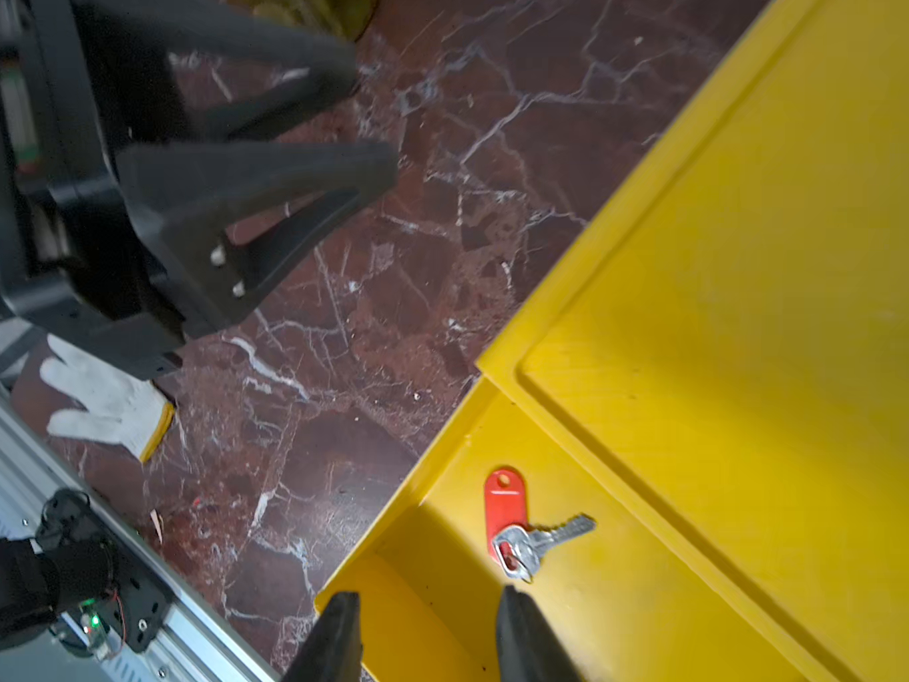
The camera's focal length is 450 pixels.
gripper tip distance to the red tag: 6.1 inches
